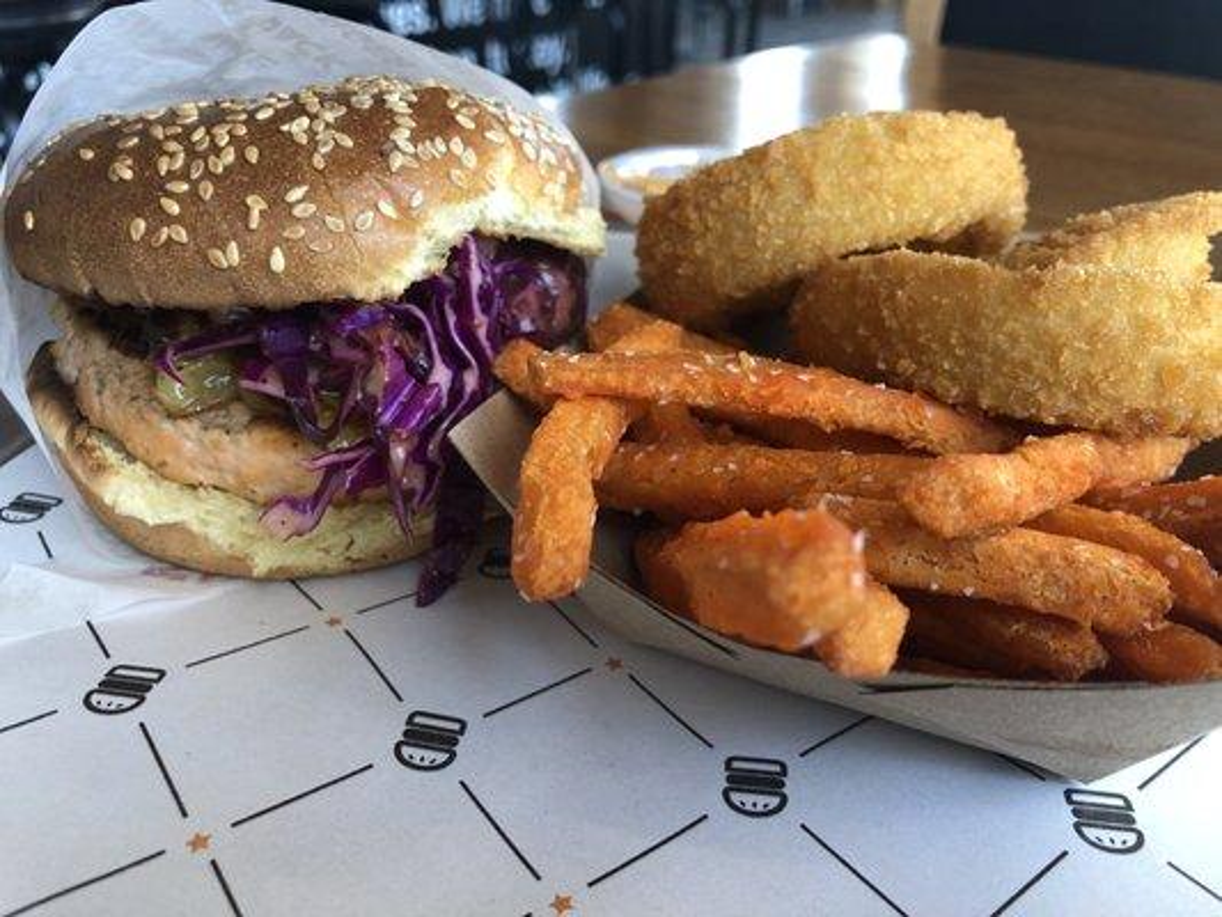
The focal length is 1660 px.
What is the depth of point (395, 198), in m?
0.308
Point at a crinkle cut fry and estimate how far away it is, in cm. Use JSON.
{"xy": [769, 395], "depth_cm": 27.4}
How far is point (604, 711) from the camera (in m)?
0.286
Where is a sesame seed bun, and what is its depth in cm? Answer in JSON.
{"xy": [290, 198], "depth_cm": 30.3}
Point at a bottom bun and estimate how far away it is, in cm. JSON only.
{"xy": [200, 507], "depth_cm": 31.8}
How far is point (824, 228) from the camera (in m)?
0.315
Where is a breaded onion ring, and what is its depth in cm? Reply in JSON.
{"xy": [826, 209], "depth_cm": 31.4}
